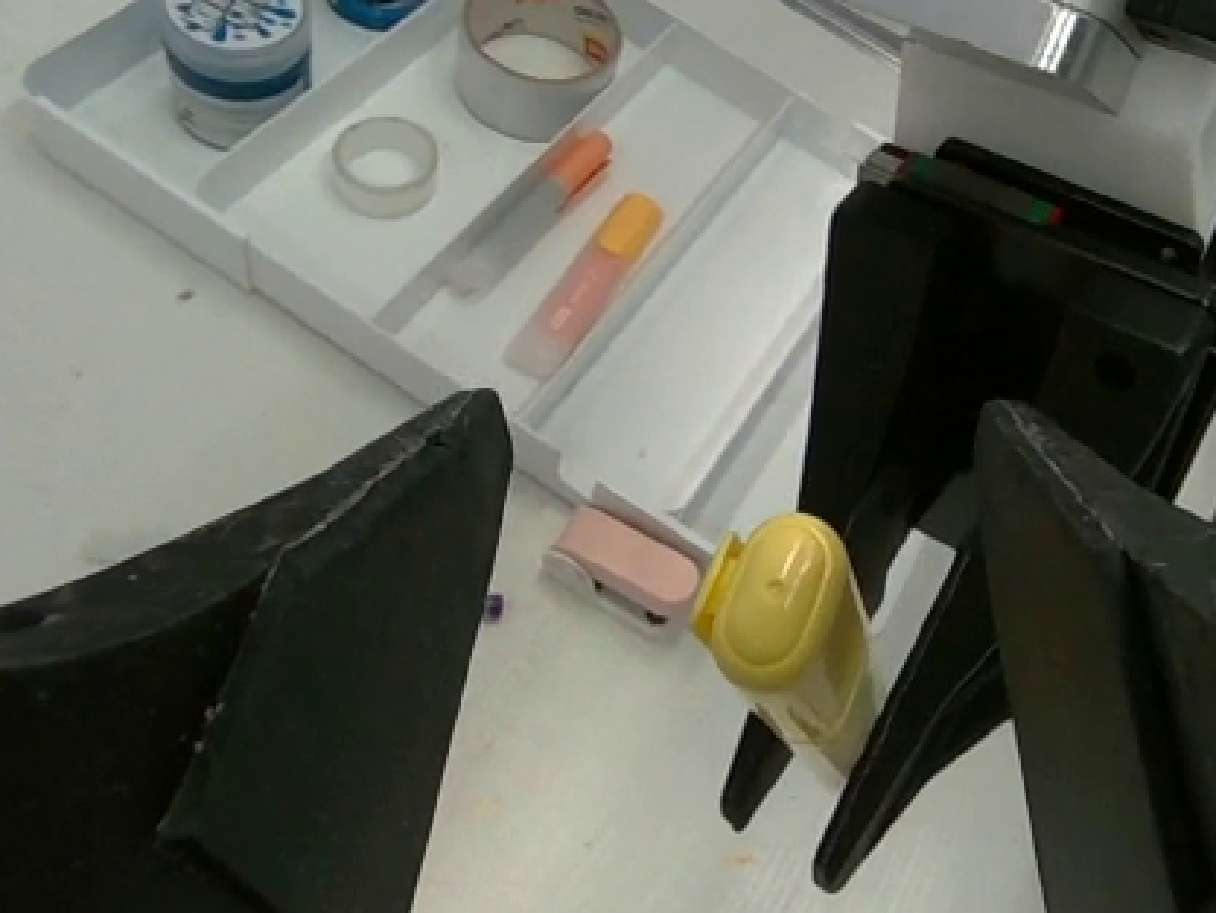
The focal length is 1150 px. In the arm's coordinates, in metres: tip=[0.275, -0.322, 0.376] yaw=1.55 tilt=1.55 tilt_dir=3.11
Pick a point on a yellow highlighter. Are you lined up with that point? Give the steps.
Yellow highlighter: pixel (794, 634)
Spot straight below the gripper: (483, 910)
Error right in the picture ≈ 0.014 m
Error up in the picture ≈ -0.019 m (as if seen from straight overhead; perspective puts the point's pixel above the landing spot)
Picture right, in the arm's axes = (cos(yaw), sin(yaw)) = (cos(1.55), sin(1.55)) = (0.021, 1.000)
Picture up, in the arm's axes = (-sin(yaw), cos(yaw)) = (-1.000, 0.021)
Move = error right * picture right + error up * picture up = 0.014 * (0.021, 1.000) + (-0.019) * (-1.000, 0.021) = (0.019, 0.014) m
New position = tip + move = (0.275, -0.322) + (0.019, 0.014) = (0.294, -0.308) m
Length of the move = sqrt(0.019^2 + 0.014^2) = 0.024 m
Lined up (within 0.02 m)? 0.024 >= 0.02, so no
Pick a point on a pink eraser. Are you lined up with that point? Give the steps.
Pink eraser: pixel (631, 561)
Spot straight below the gripper: (483, 910)
Error right in the picture ≈ 0.036 m
Error up in the picture ≈ 0.125 m
Picture right, in the arm's axes = (cos(yaw), sin(yaw)) = (cos(1.55), sin(1.55)) = (0.021, 1.000)
Picture up, in the arm's axes = (-sin(yaw), cos(yaw)) = (-1.000, 0.021)
Move = error right * picture right + error up * picture up = 0.036 * (0.021, 1.000) + 0.125 * (-1.000, 0.021) = (-0.124, 0.039) m
New position = tip + move = (0.275, -0.322) + (-0.124, 0.039) = (0.151, -0.283) m
Length of the move = sqrt((-0.124)^2 + 0.039^2) = 0.130 m
Lined up (within 0.02 m)? 0.130 >= 0.02, so no
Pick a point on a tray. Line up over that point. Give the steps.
Tray: pixel (742, 415)
Spot straight below the gripper: (483, 910)
Error right in the picture ≈ 0.088 m
Error up in the picture ≈ 0.221 m
Picture right, in the arm's axes = (cos(yaw), sin(yaw)) = (cos(1.55), sin(1.55)) = (0.021, 1.000)
Picture up, in the arm's axes = (-sin(yaw), cos(yaw)) = (-1.000, 0.021)
Move = error right * picture right + error up * picture up = 0.088 * (0.021, 1.000) + 0.221 * (-1.000, 0.021) = (-0.219, 0.093) m
New position = tip + move = (0.275, -0.322) + (-0.219, 0.093) = (0.056, -0.229) m
Length of the move = sqrt((-0.219)^2 + 0.093^2) = 0.238 m
Lined up to begin with (within 0.02 m)? 0.238 >= 0.02, so no
